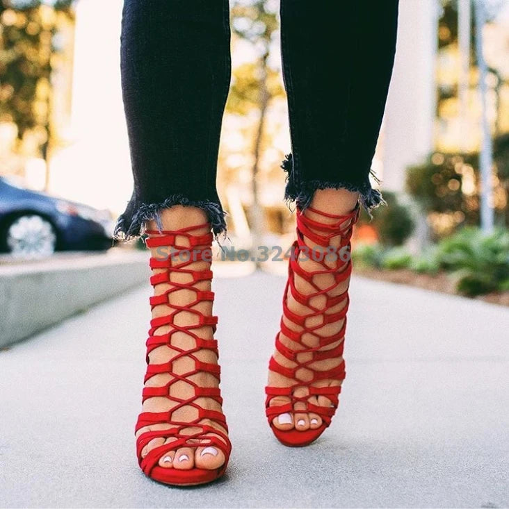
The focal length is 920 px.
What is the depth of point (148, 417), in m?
0.928
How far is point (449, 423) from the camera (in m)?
0.985
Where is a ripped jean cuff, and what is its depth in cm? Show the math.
Location: (154, 211)
Opposite edges: (117, 221), (226, 212)
Size in pixels = sqrt((226 - 117)**2 + (221 - 212)**2) = 109 px
Physical size ~ 11.2 cm
Distance = focal length * physical size / size in pixels = 920 * 11.2 / 109 = 94.5 cm
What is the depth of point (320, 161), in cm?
94.2
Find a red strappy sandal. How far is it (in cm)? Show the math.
Location: (200, 344)
Opposite edges: (179, 230), (181, 484)
Size in pixels = sqrt((181 - 179)**2 + (484 - 230)**2) = 254 px
Physical size ~ 25.8 cm
Distance = focal length * physical size / size in pixels = 920 * 25.8 / 254 = 93.4 cm
